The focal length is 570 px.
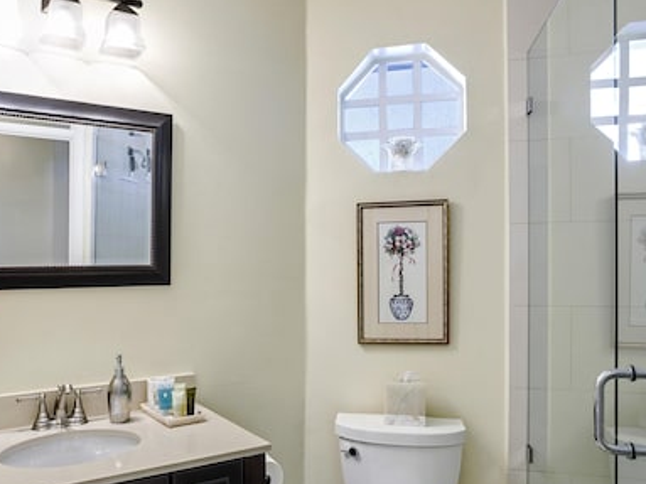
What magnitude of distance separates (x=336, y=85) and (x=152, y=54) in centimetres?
77

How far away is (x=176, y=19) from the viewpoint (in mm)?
2053

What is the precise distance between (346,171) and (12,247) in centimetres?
130

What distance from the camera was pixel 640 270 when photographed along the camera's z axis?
161 cm

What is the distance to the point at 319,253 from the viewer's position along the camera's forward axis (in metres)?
2.38

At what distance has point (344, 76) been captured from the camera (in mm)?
2396

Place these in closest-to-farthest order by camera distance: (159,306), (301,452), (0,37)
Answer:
(0,37)
(159,306)
(301,452)

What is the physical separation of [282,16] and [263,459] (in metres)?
1.71

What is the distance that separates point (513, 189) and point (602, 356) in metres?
0.77

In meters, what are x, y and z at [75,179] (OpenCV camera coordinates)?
(-0.81, -0.20, 1.79)

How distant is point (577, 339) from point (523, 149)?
771mm

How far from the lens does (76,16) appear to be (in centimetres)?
173

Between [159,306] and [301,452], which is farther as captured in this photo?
[301,452]

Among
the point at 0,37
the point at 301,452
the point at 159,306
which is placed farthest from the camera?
the point at 301,452

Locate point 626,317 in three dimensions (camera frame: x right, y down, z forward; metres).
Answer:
(0.84, 0.21, 1.65)

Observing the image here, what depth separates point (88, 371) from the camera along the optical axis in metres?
1.79

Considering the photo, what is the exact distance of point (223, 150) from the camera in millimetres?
2160

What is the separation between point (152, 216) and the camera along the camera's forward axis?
6.39 feet

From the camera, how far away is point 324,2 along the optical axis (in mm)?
2411

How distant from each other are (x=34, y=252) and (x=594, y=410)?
69.3 inches

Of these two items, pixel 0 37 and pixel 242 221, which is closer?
pixel 0 37

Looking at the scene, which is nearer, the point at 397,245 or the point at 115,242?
the point at 115,242

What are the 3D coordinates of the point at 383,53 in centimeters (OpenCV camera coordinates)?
(24, -77, 242)
